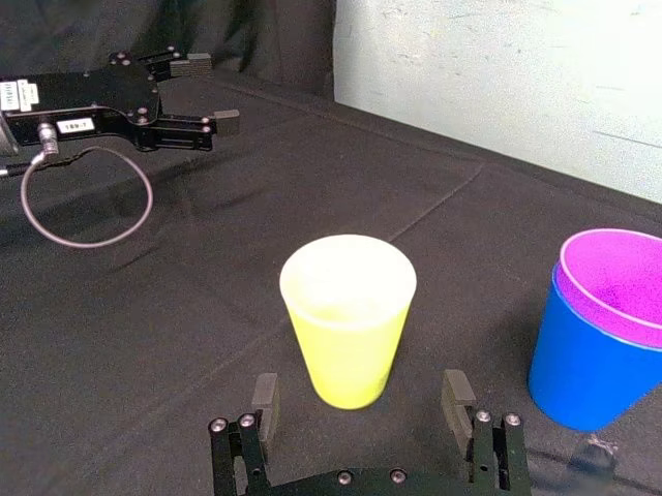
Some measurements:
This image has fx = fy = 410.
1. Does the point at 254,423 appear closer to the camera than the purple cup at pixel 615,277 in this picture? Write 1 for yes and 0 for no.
1
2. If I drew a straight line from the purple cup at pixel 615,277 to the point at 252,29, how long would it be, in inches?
My estimate is 30in.
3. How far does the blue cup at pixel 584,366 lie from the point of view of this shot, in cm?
18cm from the camera.
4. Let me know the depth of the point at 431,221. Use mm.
Looks like 368mm.
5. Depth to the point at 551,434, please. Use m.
It's 0.21m away.
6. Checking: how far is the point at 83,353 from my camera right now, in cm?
Maybe 26cm.
